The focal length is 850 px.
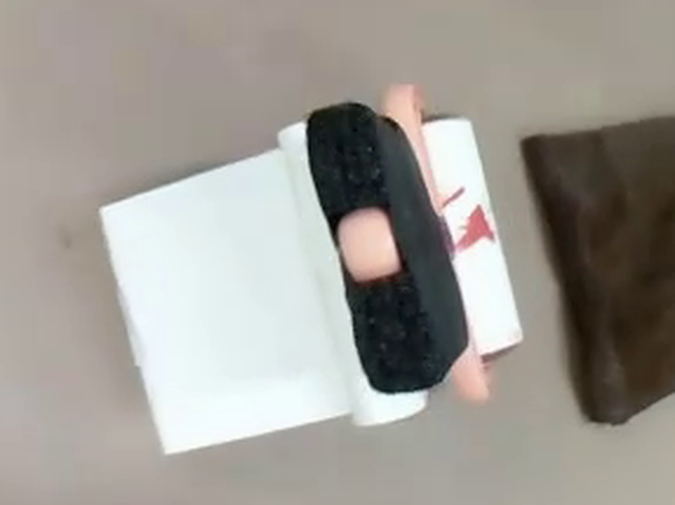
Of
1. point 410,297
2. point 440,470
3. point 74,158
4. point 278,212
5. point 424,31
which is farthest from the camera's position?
point 424,31

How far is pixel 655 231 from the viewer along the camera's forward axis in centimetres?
47.3

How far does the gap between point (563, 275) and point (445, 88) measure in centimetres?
11.9

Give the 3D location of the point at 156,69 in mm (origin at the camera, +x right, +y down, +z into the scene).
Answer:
(-80, -80, 362)

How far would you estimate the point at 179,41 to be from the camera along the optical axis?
370 mm

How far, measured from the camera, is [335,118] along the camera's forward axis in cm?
23.1

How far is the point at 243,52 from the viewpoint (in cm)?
38.3

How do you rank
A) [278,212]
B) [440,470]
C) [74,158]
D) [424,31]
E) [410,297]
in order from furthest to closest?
[424,31] > [440,470] > [74,158] > [278,212] > [410,297]

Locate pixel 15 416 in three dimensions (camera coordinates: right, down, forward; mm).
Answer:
(-126, 62, 313)

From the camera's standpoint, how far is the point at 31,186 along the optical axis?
0.330 m

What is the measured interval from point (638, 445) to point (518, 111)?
200 mm

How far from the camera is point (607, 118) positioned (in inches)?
19.08

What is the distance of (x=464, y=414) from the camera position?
40.4cm

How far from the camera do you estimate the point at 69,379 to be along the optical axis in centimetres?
32.5

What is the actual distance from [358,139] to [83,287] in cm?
15.6

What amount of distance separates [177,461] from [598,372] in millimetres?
224

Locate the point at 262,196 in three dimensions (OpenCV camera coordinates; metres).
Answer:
(-0.028, -0.021, 0.315)

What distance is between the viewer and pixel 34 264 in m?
0.326

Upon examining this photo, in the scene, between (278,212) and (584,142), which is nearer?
(278,212)

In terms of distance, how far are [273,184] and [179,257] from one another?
0.048 meters

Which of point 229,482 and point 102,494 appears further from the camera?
point 229,482

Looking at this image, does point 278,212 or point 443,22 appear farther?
point 443,22

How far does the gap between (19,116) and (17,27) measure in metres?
0.039
